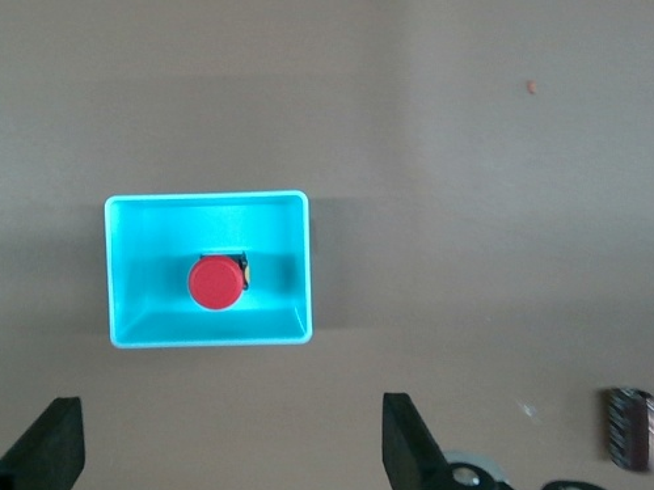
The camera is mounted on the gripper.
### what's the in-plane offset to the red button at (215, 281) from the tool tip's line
Left 2.6 centimeters; up 0.1 centimeters

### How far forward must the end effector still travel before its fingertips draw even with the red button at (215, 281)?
18.7 centimeters

